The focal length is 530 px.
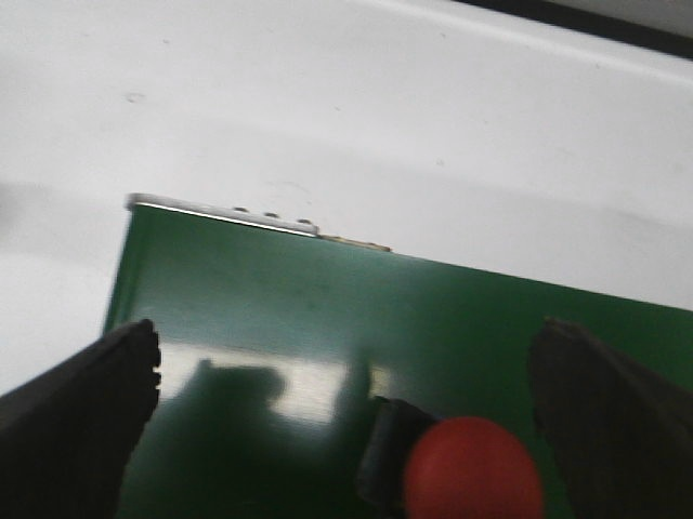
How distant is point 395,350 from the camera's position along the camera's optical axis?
223mm

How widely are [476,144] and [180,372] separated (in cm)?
22.0

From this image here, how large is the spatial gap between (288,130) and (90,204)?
0.375ft

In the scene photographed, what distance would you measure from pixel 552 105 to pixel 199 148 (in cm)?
22.4

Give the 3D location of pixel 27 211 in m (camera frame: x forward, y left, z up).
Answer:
(0.277, 0.165, 0.013)

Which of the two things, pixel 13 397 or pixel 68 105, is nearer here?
pixel 13 397

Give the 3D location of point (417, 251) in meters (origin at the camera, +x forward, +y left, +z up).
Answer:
(0.305, -0.040, -0.008)

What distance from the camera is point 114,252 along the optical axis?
27.9cm

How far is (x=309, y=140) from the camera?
1.024 ft

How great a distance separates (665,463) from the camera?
0.072 meters

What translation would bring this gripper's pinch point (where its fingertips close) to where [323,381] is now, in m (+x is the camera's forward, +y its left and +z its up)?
(0.100, 0.009, -0.025)

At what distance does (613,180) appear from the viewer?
0.341 meters

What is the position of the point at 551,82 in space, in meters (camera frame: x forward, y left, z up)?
(0.352, -0.134, 0.102)

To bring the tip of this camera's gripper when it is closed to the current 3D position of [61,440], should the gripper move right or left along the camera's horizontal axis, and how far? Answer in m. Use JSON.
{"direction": "left", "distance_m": 0.040}

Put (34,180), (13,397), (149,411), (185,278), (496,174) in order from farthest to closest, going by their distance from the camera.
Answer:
(496,174) → (34,180) → (185,278) → (149,411) → (13,397)

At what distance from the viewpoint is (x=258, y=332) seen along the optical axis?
0.217m

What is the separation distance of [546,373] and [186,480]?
0.490ft

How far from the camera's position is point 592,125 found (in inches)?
13.73

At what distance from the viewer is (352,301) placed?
226mm

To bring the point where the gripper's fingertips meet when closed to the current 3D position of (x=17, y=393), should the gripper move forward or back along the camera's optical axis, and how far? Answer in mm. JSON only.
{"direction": "back", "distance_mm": 38}

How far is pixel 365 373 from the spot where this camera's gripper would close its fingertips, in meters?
0.106

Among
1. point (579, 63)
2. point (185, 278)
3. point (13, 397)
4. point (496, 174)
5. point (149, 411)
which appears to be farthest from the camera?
point (579, 63)

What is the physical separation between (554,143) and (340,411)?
22.6 cm

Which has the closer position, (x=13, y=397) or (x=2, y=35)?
(x=13, y=397)

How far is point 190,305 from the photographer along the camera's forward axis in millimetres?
215

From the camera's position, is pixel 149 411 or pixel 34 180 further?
pixel 34 180

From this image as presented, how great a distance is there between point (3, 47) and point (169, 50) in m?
0.088
